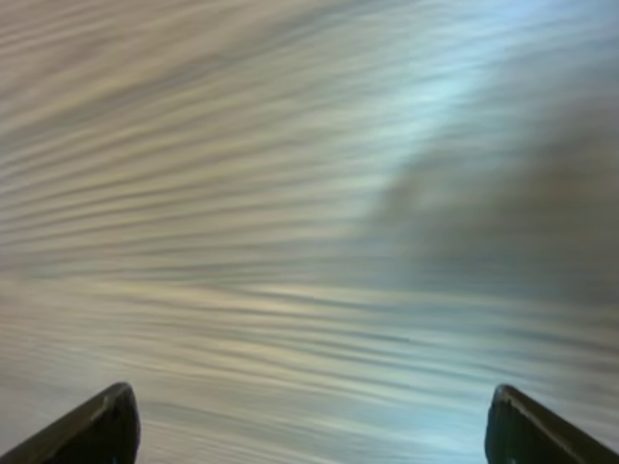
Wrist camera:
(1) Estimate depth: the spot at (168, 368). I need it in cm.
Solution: 26.4cm
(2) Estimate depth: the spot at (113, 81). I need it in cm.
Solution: 22.8cm
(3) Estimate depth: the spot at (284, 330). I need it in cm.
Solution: 22.6cm
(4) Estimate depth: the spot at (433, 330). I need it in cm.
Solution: 19.5cm
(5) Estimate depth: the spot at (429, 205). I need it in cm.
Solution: 18.3cm
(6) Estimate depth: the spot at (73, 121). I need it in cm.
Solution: 24.5cm
